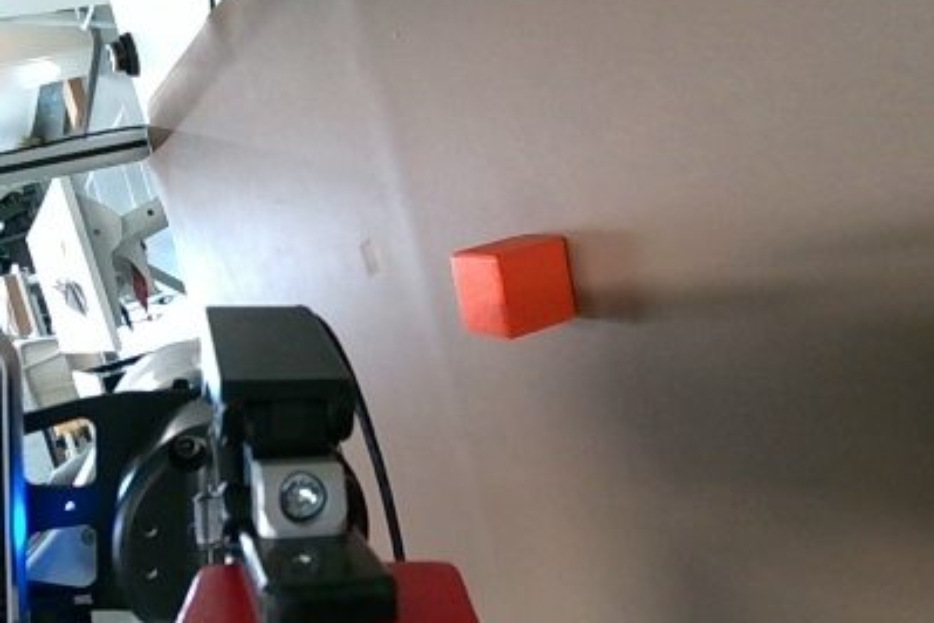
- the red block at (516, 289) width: 7.1 cm
